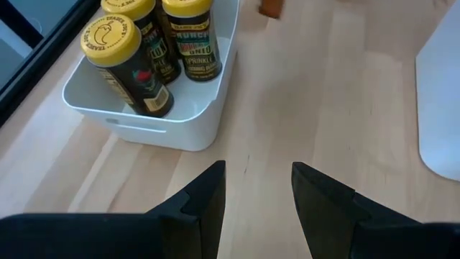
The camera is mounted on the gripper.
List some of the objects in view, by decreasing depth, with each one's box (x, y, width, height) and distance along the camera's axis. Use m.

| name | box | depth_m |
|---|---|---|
| seasoning jar with yellow lid | [101, 0, 80, 85] | 0.261 |
| white plastic object | [416, 1, 44, 180] | 0.246 |
| seasoning jar with yellow lid | [162, 0, 60, 81] | 0.221 |
| white plastic object | [63, 0, 176, 151] | 0.194 |
| seasoning jar with yellow lid | [80, 14, 94, 103] | 0.187 |

